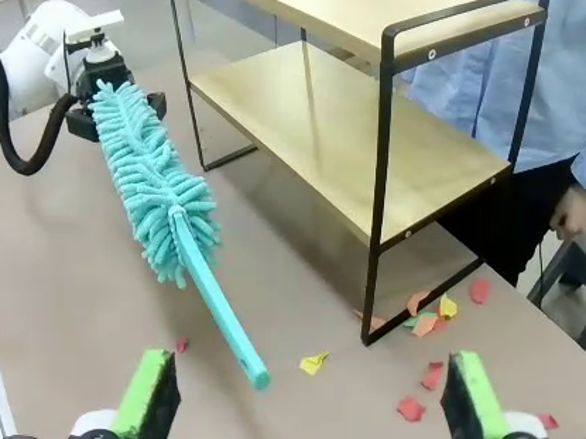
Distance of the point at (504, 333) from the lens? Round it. 55 centimetres.
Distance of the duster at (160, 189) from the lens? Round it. 42 centimetres.
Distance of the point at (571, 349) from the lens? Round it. 53 centimetres.
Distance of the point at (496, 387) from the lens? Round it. 50 centimetres.
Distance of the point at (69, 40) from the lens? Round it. 58 centimetres.
